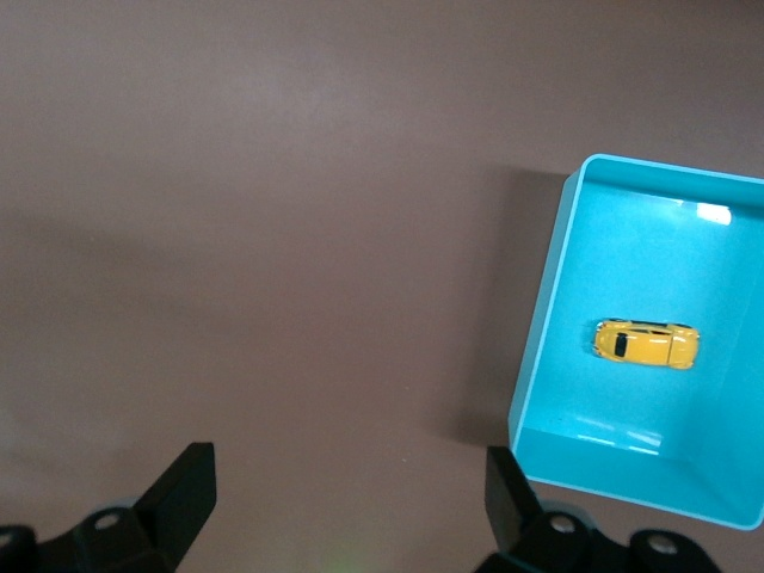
[request] Figure out the distance from the fingertips to the car at [645, 344]. Answer in cm.
[reply] about 44.1 cm
